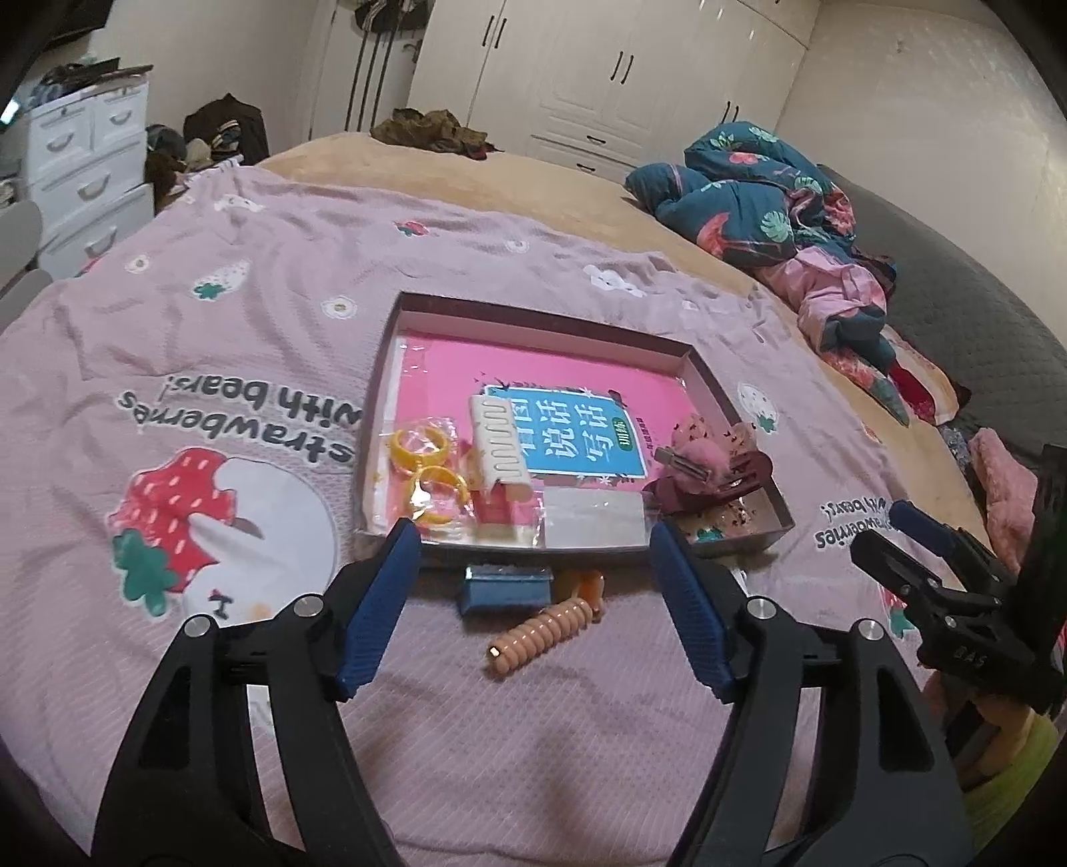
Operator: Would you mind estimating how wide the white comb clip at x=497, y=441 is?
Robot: Just about 28 mm.
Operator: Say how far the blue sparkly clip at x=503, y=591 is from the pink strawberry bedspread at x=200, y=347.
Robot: They're about 300 mm apart.
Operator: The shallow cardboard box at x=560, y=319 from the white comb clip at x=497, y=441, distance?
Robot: approx 177 mm
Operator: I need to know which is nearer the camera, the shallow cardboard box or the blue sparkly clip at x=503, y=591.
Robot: The blue sparkly clip is closest.
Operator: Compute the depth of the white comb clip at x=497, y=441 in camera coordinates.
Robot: It's 238 mm away.
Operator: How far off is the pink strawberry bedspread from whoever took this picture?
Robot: Roughly 249 mm from the viewpoint.
